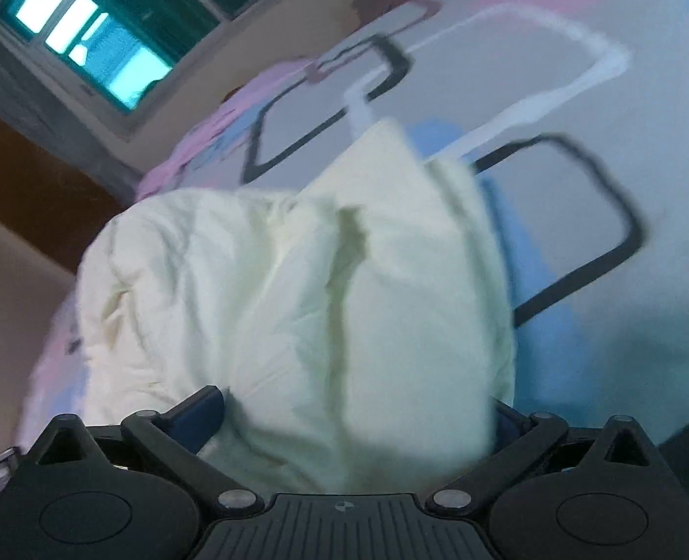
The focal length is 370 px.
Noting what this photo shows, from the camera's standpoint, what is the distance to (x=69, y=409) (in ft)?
1.498

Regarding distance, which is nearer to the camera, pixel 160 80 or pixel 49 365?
pixel 49 365

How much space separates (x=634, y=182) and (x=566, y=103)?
0.293ft

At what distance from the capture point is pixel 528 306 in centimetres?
15.5

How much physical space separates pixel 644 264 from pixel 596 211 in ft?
0.132

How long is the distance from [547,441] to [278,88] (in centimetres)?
68.4

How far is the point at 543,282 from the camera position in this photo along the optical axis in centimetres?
15.6

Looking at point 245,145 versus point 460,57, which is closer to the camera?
point 460,57

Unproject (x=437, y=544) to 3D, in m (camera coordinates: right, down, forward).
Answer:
(0.014, 0.039, 0.043)

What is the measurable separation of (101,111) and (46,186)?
663 millimetres

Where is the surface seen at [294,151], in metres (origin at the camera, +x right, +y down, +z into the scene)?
(-0.057, -0.146, 0.394)

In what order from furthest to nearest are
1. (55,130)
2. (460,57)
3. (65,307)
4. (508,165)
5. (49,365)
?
(55,130), (65,307), (49,365), (460,57), (508,165)

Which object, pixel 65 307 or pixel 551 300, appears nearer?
pixel 551 300

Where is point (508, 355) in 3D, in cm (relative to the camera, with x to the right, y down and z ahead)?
(6.7, 3.0, 13.6)

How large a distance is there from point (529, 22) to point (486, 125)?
195 mm

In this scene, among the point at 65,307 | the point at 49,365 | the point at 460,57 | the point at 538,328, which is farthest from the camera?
the point at 65,307

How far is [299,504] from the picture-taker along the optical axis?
0.054 metres

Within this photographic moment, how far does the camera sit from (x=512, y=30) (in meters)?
0.288

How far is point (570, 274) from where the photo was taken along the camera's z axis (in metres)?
0.149

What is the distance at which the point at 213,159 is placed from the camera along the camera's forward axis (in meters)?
0.583

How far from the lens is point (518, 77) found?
0.243 m

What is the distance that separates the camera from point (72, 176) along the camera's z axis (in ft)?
5.838

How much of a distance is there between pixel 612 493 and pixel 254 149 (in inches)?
20.38
